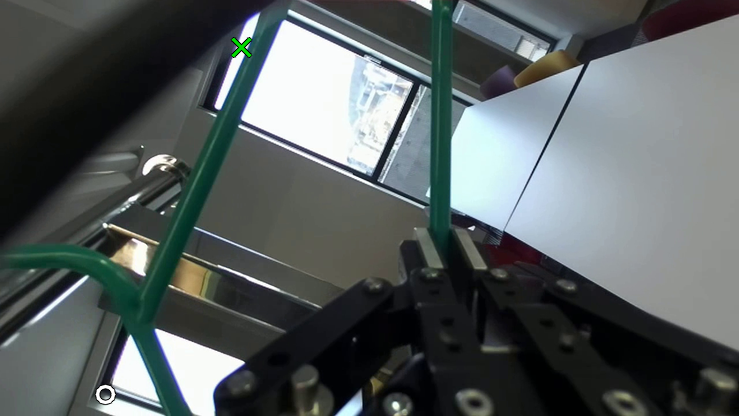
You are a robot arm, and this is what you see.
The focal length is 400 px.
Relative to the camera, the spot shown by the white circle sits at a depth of 3.79 metres.
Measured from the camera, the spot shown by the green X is 3.48 metres away.
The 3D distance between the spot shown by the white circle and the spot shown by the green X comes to 3.51 metres.
